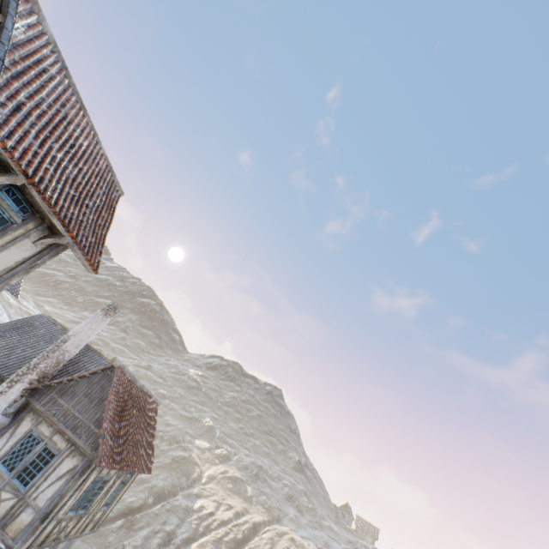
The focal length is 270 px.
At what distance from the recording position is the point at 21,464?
33.7 ft

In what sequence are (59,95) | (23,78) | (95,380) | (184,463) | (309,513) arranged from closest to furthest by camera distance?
(23,78) < (59,95) < (95,380) < (184,463) < (309,513)

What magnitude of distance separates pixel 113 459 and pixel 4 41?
44.1 feet

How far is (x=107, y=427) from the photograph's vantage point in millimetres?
11078

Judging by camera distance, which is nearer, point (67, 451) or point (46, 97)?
point (46, 97)

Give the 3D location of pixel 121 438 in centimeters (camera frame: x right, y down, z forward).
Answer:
(-682, 732, 1223)

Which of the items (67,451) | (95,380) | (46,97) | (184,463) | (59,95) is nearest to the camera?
(46,97)

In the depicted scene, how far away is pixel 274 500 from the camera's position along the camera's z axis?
5288 centimetres

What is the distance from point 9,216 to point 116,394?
9.06 metres

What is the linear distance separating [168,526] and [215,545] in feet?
20.3

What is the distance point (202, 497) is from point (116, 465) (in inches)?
1506

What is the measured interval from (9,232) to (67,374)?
10.7 metres

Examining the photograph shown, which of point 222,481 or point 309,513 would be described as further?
point 309,513

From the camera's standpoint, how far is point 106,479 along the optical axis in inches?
477

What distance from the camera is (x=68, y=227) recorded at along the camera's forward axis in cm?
657

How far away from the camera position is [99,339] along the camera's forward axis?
71312mm

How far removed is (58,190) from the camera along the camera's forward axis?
648 centimetres

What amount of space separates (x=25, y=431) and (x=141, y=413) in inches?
196

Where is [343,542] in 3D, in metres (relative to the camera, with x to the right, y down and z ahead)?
(14.28, 55.42, 56.75)

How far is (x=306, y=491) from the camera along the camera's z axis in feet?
230

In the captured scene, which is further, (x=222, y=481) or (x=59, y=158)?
(x=222, y=481)

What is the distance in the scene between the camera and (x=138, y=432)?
14461 mm

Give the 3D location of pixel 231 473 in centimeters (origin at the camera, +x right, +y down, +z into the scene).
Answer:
(-822, 3769, 5209)
